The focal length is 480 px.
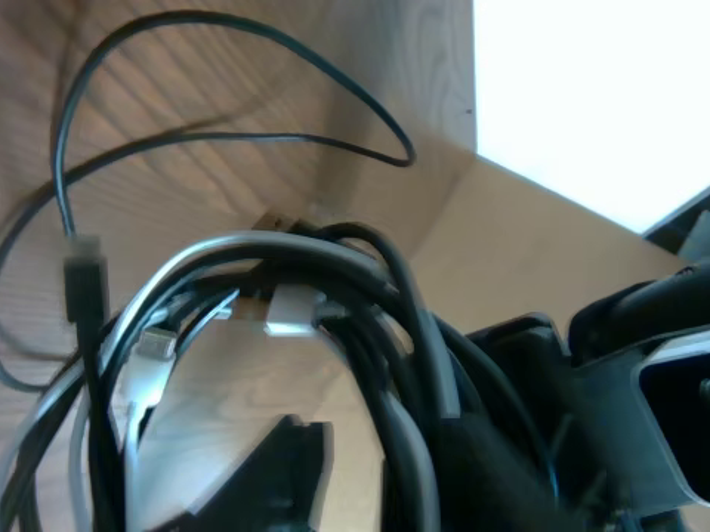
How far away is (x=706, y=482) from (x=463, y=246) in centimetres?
86.2

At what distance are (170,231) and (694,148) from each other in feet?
2.175

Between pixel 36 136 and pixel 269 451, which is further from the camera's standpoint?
pixel 36 136

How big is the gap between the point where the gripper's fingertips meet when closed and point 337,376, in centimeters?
92.3

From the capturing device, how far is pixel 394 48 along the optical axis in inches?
18.13

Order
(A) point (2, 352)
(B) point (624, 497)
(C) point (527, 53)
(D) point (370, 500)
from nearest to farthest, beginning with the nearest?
(B) point (624, 497) → (A) point (2, 352) → (C) point (527, 53) → (D) point (370, 500)

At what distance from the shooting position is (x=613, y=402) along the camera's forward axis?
0.147 metres

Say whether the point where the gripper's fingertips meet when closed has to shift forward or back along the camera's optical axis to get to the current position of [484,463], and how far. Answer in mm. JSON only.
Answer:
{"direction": "back", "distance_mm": 23}

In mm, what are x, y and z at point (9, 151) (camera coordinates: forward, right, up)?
(211, -149, 50)

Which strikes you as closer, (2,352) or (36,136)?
(36,136)

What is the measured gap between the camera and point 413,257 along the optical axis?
99.5 centimetres

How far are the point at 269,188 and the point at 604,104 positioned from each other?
0.499 metres

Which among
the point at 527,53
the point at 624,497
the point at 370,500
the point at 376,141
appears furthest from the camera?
the point at 370,500

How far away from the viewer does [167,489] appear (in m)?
0.551

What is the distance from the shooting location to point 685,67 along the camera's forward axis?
512mm

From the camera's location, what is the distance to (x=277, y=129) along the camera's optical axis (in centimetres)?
37.0

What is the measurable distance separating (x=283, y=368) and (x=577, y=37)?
56.6cm

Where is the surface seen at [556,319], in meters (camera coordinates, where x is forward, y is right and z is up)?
(0.910, 0.389, -0.104)

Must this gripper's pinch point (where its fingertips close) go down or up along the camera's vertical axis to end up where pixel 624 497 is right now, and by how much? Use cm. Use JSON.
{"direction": "down", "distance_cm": 3.9}

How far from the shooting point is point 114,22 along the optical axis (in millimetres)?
221

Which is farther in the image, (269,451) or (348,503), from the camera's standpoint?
(348,503)

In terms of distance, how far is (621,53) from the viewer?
54.3 centimetres

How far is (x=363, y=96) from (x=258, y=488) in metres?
0.439

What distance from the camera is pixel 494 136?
2.908ft

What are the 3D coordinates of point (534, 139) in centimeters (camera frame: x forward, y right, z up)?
(82.0, 31.2, 21.9)

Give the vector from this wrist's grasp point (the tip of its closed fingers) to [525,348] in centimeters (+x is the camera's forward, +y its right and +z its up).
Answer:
(5.2, 5.0, 0.8)

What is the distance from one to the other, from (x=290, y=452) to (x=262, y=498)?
1.5cm
